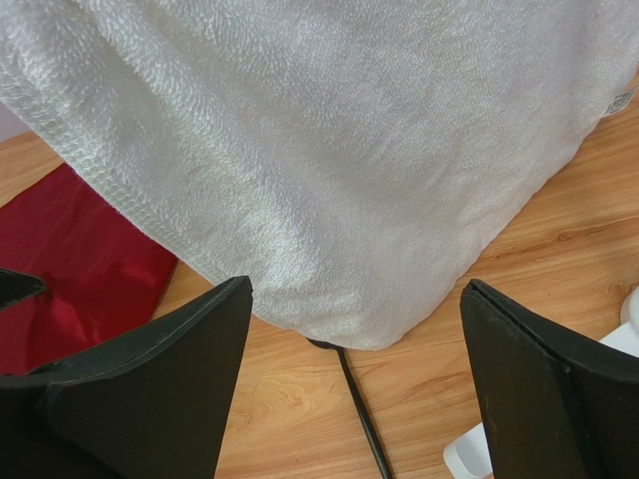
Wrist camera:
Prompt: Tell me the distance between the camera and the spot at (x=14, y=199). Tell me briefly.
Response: Somewhere near 688 millimetres.

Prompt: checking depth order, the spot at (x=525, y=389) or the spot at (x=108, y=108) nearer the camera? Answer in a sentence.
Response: The spot at (x=525, y=389) is closest.

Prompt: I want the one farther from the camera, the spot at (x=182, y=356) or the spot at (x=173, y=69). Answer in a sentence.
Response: The spot at (x=173, y=69) is the more distant one.

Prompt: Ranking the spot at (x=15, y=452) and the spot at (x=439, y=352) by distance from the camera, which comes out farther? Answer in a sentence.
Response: I'd go with the spot at (x=439, y=352).

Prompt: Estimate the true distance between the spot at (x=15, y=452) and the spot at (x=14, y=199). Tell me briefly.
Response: 765 millimetres

